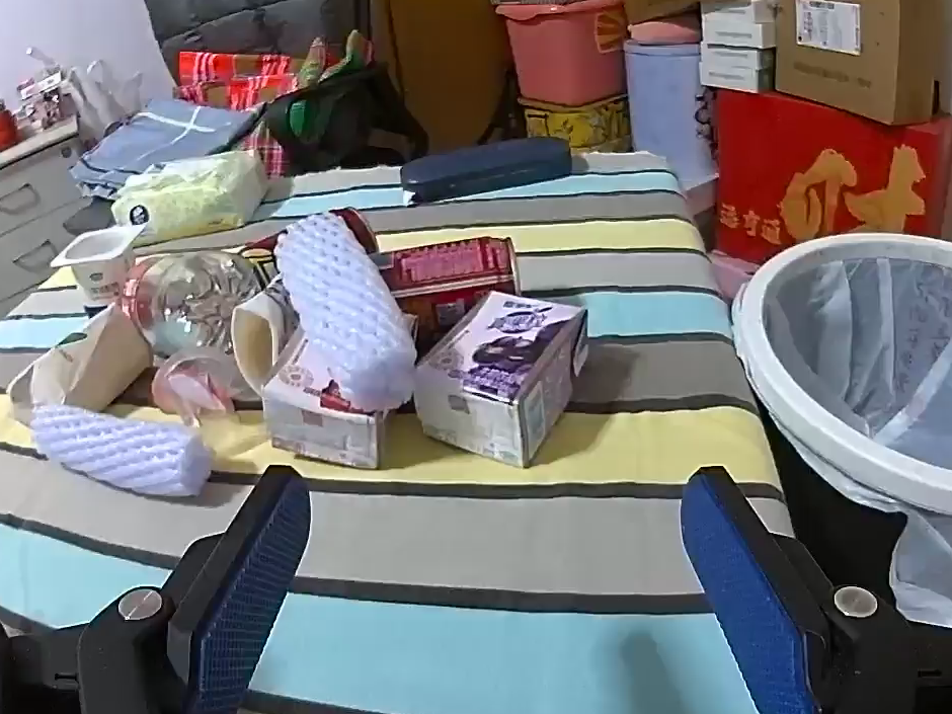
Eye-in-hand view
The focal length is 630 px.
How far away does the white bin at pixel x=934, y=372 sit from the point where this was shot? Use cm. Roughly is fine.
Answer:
~37 cm
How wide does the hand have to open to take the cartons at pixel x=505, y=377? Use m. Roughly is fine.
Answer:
~0.06 m
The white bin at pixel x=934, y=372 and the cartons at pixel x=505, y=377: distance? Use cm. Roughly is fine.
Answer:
~34 cm
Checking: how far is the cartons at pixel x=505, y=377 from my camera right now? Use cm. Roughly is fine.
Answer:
~24 cm
